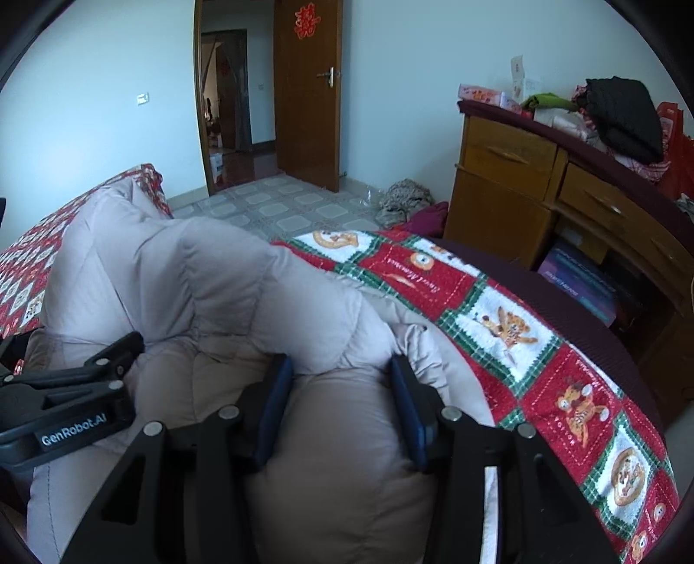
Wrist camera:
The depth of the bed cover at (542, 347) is 0.16 m.
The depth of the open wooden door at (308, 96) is 1.74 m.
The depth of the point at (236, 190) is 2.12 m.
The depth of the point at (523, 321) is 0.18 m.
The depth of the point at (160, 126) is 1.45 m.
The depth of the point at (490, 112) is 0.46 m.
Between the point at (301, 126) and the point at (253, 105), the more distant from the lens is the point at (253, 105).
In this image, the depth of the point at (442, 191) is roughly 1.44 m.
